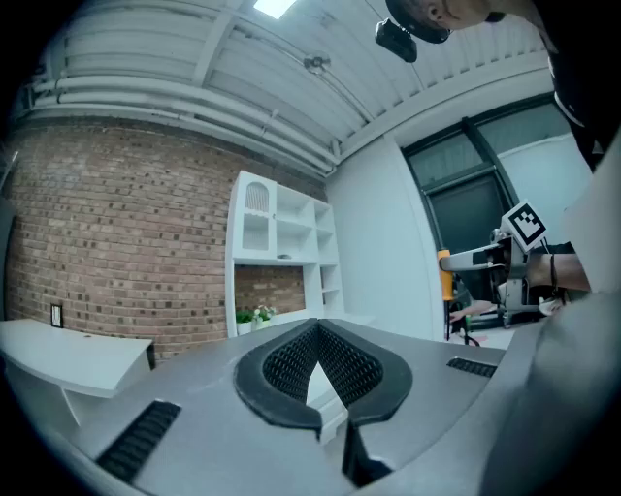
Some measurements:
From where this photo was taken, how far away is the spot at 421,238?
115.9 cm
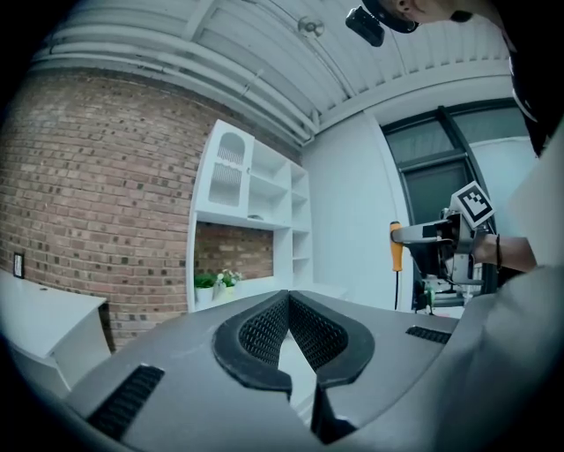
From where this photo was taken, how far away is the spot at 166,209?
71.0 cm
